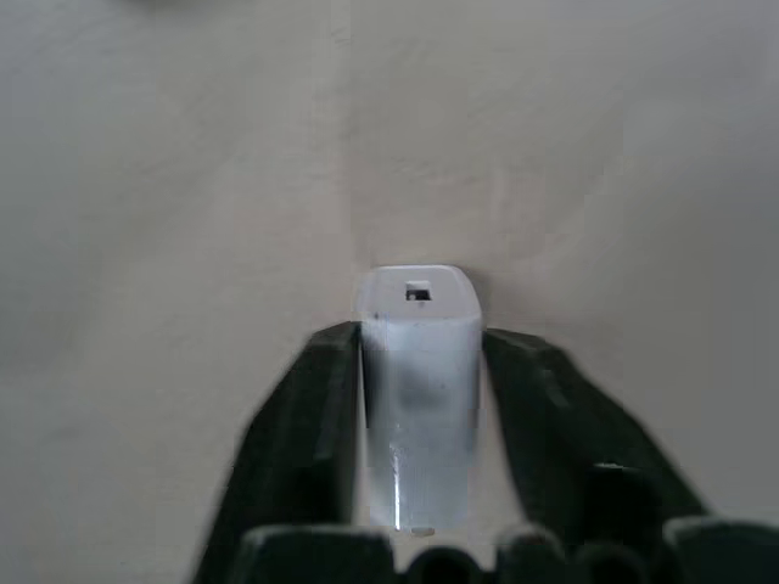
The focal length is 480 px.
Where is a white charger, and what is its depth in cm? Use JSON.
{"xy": [418, 365], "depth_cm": 8.8}
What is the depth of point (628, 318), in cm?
12.5
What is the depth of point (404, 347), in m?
0.09
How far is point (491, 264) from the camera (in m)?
0.12
